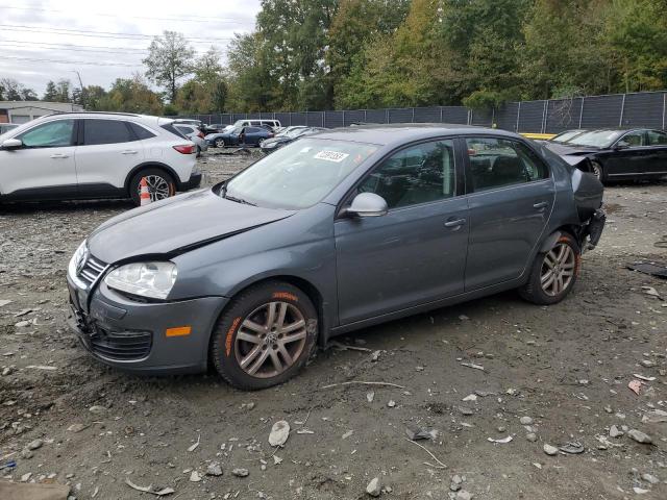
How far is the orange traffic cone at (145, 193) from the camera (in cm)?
763.7
